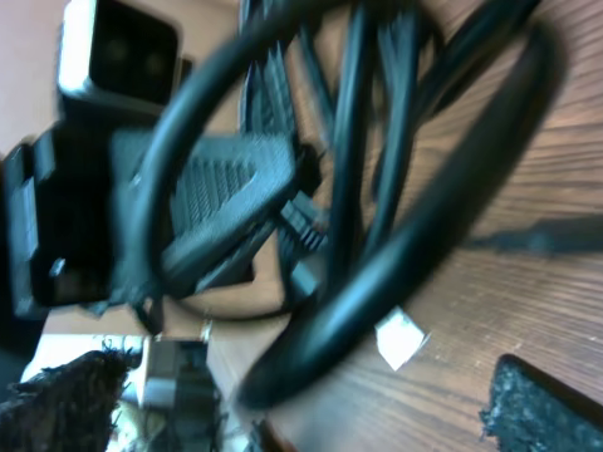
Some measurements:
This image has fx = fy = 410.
(1) what's the real distance the spot at column 372, row 373 to the spot at column 21, row 329
Tell me briefly.
Solution: 0.261 m or so.
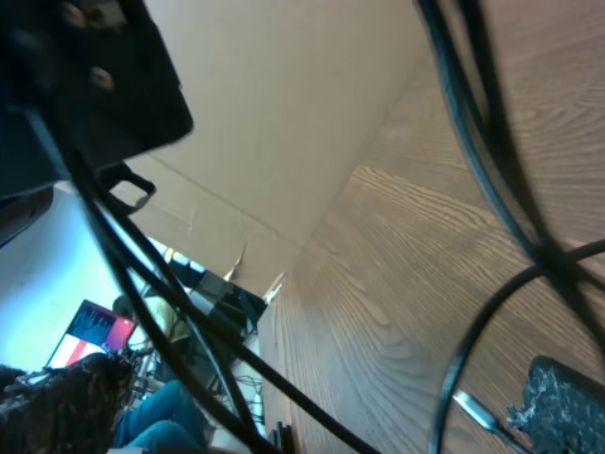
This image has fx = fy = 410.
(2) what's the real distance the spot at column 506, row 381 to the spot at column 66, row 157
Tell me briefly.
Solution: 0.306 m or so.
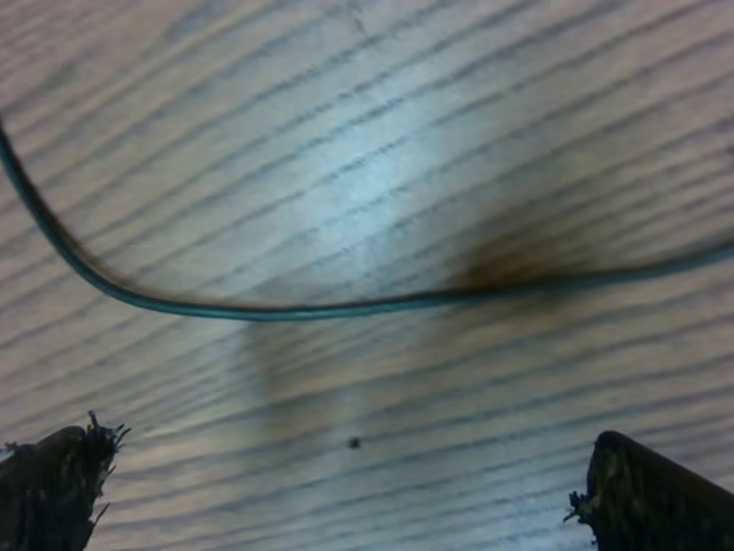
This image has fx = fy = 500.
(3) what's the real distance the spot at column 652, row 46 to the spot at column 418, row 133
Tell me briefly.
Solution: 0.062 m or so.
